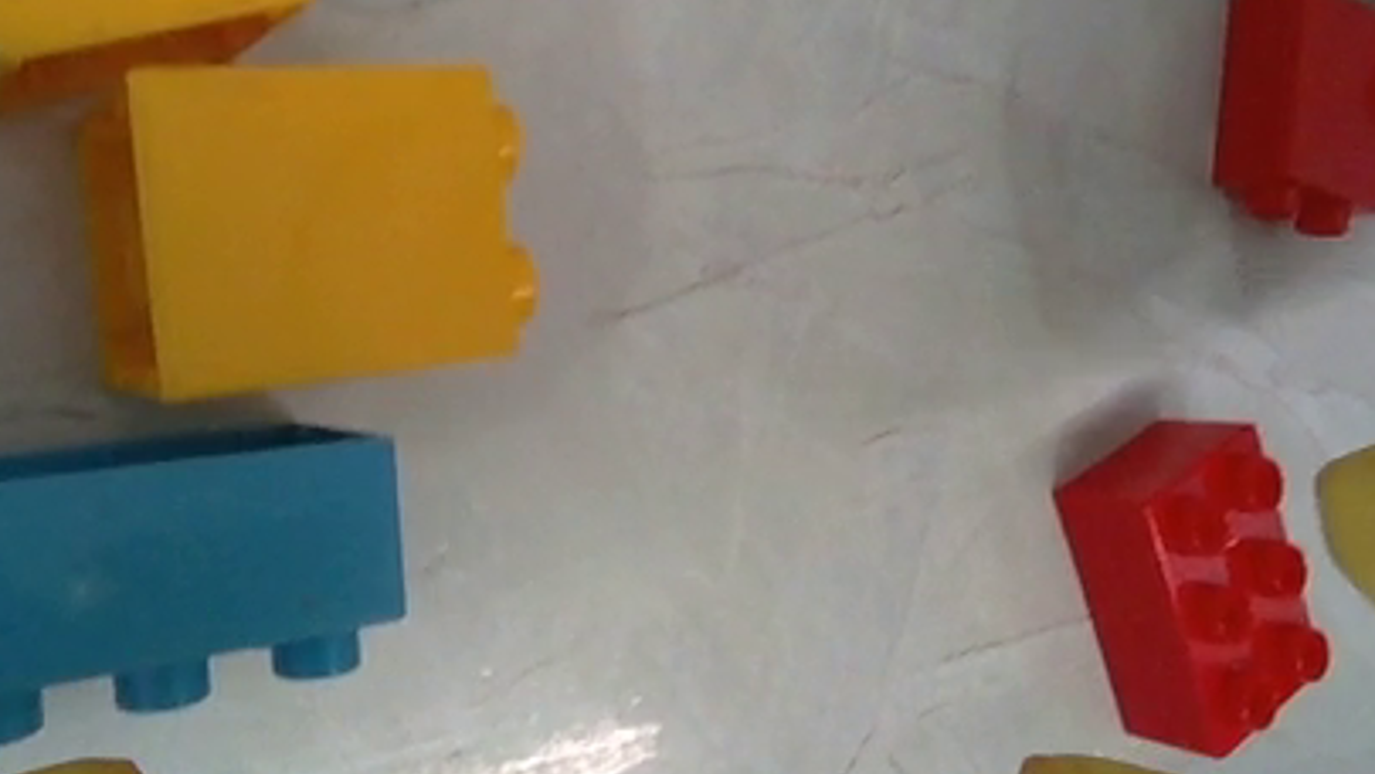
What is the true 3D distance from the long blue brick seen at (32, 599) to the red brick seen at (1196, 578) (inches)? Just the number.
Answer:
7.2
Next: overall length of the red brick seen at (1196, 578). (Unit: inches) Just the number.
Answer:
2.2
Is the red brick seen at (1196, 578) small enough across to fit a 4 inches opening? Write 1 for yes and 0 for no.
Answer:
1
Compare the depth of the long blue brick seen at (32, 599) and the red brick seen at (1196, 578). Which is farther?
Answer:
red brick
